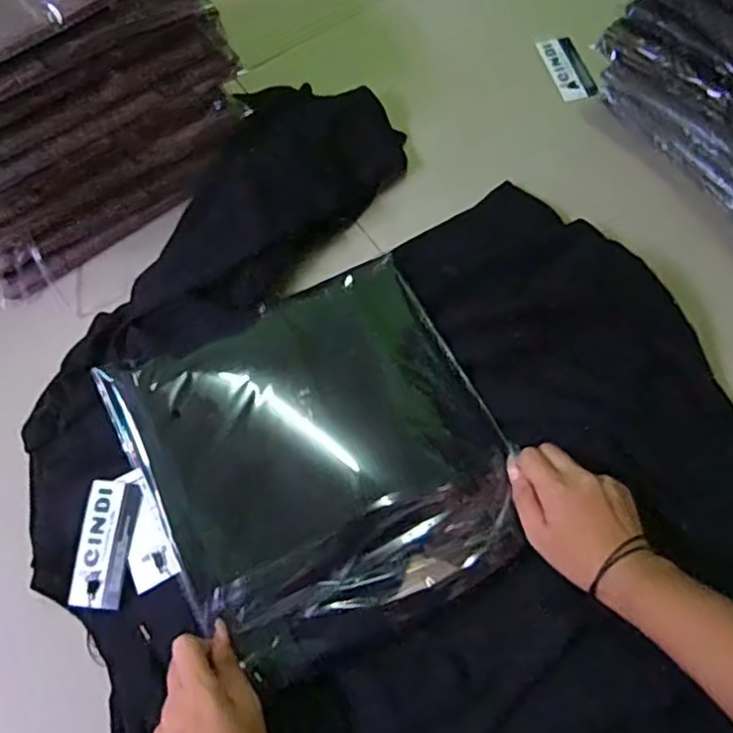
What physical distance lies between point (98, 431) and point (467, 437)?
0.964ft

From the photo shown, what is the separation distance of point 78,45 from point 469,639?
0.511m

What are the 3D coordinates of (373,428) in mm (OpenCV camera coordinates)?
(4, 48, 539)

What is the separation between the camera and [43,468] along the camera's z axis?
523mm

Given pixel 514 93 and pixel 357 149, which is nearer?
pixel 357 149

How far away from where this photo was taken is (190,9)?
1.577 ft

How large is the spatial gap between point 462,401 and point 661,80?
1.202 ft

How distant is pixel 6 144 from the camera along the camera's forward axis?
1.601ft

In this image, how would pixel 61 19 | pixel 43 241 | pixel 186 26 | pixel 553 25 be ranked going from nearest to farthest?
pixel 61 19 → pixel 186 26 → pixel 43 241 → pixel 553 25

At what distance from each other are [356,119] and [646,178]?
292mm

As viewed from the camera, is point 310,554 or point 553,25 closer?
point 310,554

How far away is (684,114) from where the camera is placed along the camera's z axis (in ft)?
2.039

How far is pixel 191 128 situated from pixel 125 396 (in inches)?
10.41

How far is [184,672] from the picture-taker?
0.430 metres

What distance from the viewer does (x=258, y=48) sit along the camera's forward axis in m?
0.802

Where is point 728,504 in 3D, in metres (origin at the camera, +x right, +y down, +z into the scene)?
(0.270, 0.101, 0.530)

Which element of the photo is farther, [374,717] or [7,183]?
[7,183]

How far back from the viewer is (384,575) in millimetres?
501

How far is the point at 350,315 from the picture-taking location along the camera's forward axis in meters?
0.571

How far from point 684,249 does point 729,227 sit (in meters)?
0.046

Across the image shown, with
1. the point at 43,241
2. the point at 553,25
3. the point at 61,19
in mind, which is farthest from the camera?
the point at 553,25

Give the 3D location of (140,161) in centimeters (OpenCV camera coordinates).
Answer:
(-21.4, -19.4, 59.2)

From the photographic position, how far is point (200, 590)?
1.548ft
